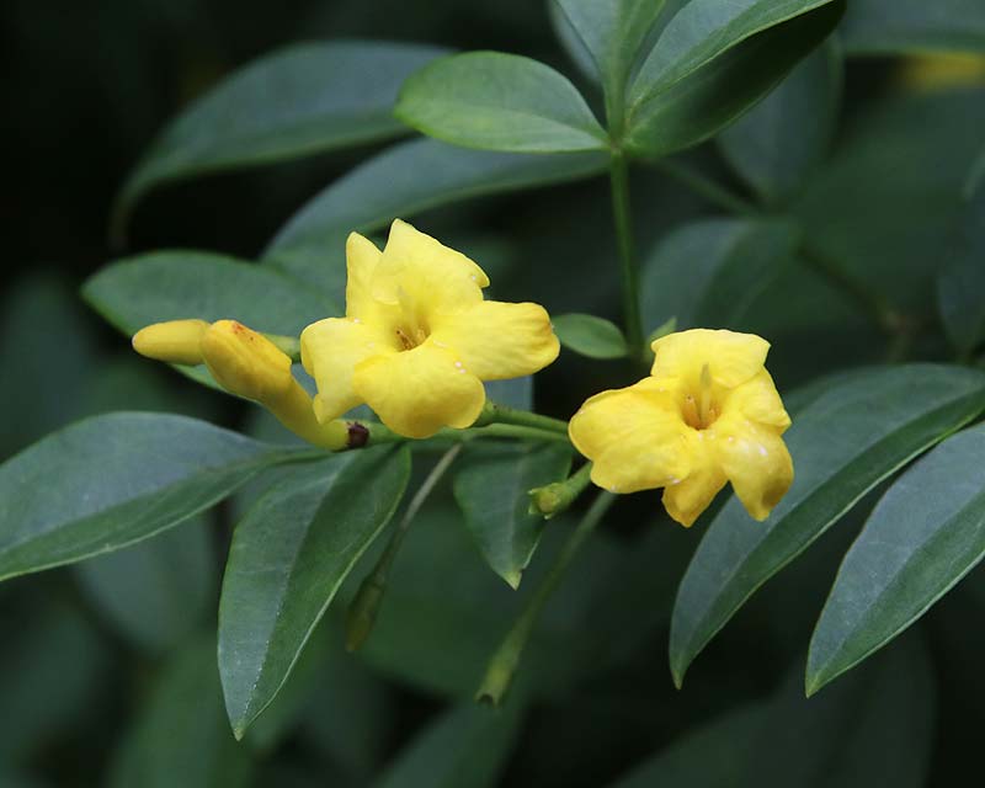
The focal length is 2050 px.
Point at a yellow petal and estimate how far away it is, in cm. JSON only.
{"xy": [420, 390], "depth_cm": 19.9}
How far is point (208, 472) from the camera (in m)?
0.232
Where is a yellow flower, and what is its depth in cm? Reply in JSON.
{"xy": [419, 337], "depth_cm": 21.4}
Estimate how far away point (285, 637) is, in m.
0.204
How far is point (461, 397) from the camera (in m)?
0.200
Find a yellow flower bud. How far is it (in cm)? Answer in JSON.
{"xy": [245, 361], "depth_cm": 20.6}
